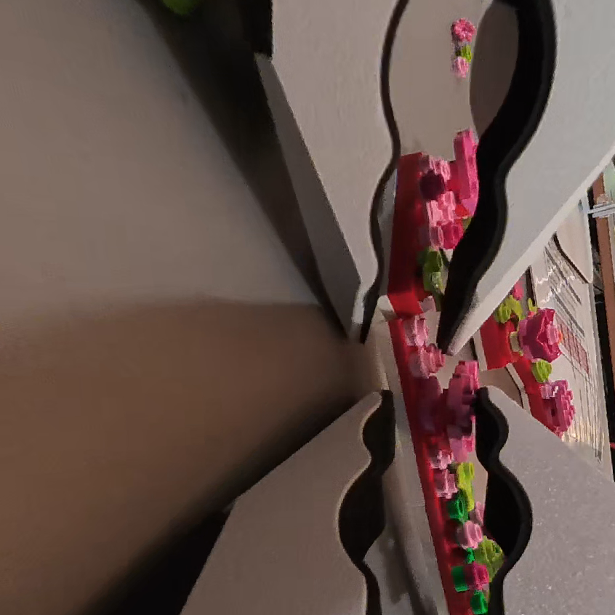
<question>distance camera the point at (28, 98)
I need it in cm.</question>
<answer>Looking through the camera, the point at (28, 98) is about 10.0 cm away.</answer>
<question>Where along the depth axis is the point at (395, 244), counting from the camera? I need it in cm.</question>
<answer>The point at (395, 244) appears at a camera distance of 15.2 cm.</answer>
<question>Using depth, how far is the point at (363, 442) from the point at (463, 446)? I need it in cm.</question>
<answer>The distance of the point at (363, 442) from the point at (463, 446) is about 4.2 cm.</answer>
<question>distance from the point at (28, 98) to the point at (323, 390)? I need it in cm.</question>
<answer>Measured in 3D, the distance from the point at (28, 98) to the point at (323, 390) is 7.3 cm.</answer>
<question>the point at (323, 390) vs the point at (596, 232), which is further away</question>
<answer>Given the point at (323, 390) and the point at (596, 232), the farther one from the lens is the point at (596, 232).</answer>
